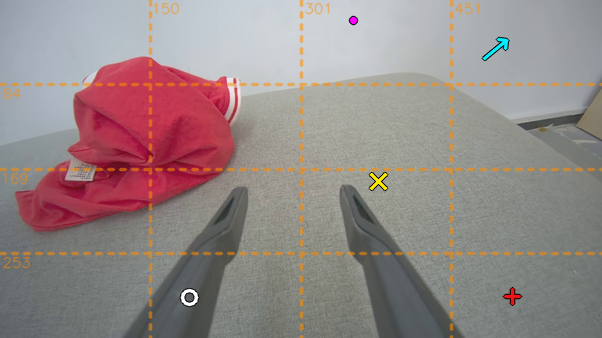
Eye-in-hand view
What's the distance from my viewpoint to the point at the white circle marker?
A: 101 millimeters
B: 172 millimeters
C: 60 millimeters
C
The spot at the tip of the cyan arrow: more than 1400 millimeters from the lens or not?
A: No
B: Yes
A
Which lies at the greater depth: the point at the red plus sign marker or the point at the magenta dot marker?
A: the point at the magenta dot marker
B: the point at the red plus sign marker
A
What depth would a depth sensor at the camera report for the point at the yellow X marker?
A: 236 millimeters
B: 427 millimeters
A
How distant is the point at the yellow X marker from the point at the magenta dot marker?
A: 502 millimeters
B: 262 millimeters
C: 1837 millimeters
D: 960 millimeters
A
